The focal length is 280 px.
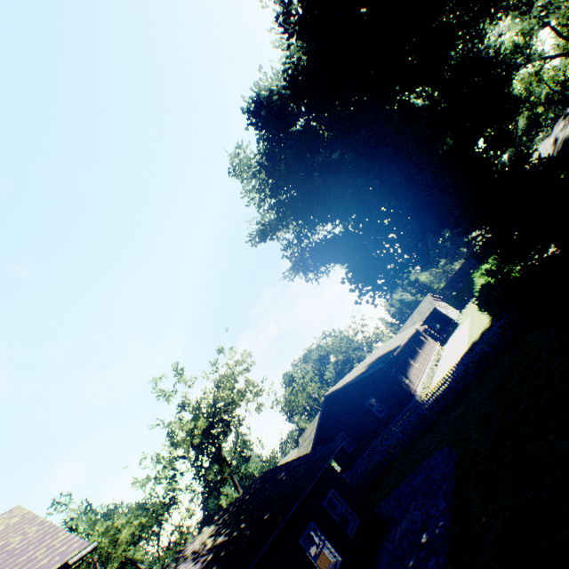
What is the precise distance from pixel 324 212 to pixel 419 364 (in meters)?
19.1

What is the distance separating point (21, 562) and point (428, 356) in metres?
35.5

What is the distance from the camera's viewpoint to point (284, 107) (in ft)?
69.3

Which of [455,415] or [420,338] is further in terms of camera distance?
[420,338]

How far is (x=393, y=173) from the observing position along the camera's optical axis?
22203mm

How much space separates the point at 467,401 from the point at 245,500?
12.6 meters

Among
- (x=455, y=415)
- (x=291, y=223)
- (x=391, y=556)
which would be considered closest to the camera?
(x=391, y=556)

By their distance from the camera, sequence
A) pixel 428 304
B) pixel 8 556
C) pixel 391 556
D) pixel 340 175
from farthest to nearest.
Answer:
pixel 428 304 → pixel 340 175 → pixel 391 556 → pixel 8 556

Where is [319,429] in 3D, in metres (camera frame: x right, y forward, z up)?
(3.48, 28.22, -14.42)

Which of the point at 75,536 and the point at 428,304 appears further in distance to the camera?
the point at 428,304

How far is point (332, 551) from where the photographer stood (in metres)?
11.0

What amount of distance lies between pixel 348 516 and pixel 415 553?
18.8 feet

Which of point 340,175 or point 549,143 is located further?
point 549,143

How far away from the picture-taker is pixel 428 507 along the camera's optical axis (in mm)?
10336

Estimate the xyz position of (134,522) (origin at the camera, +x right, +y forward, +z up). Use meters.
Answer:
(-20.27, 38.50, -32.18)

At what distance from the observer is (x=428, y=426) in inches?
722

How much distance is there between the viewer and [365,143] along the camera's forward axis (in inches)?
845

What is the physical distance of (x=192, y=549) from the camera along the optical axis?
40.0ft

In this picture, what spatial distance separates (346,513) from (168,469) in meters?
24.2

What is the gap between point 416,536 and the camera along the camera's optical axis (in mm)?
9609

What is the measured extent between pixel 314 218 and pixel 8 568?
27.5m

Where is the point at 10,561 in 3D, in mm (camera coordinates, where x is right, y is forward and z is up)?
(-7825, 8117, -7902)

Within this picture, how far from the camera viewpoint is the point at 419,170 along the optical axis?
2025cm
